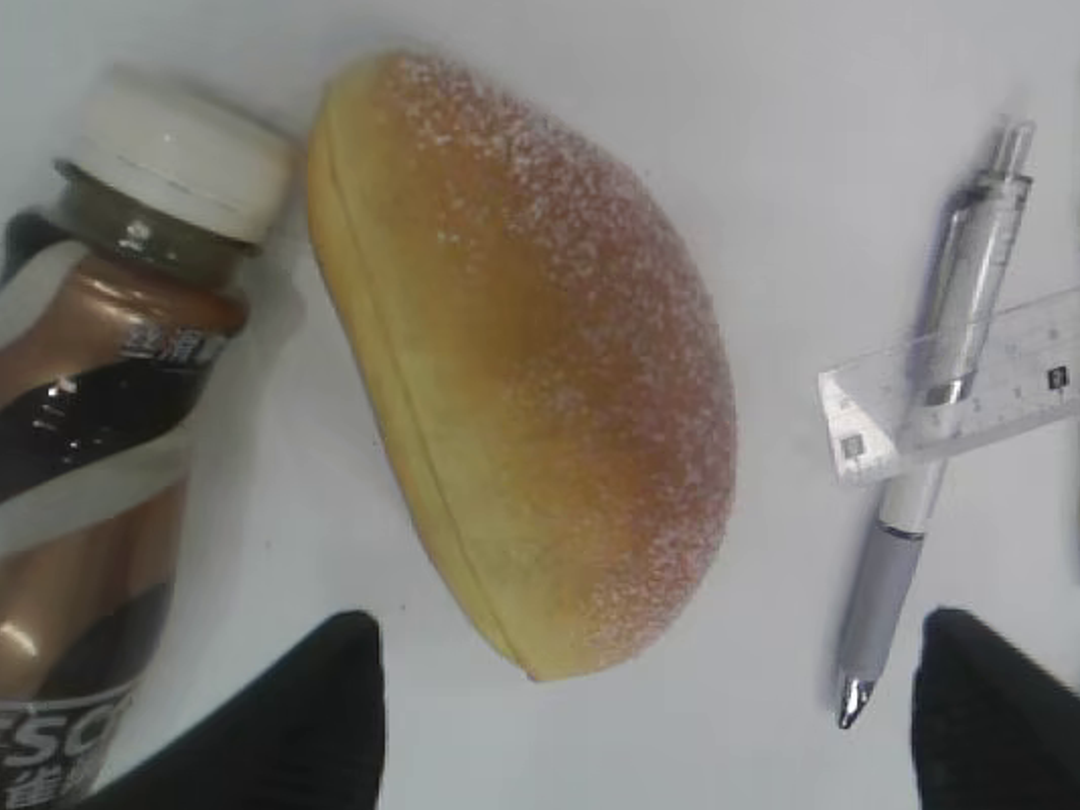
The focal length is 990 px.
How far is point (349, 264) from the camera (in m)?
0.156
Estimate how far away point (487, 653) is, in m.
0.230
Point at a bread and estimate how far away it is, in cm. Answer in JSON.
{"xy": [521, 300], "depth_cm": 15.0}
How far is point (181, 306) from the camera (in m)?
0.157
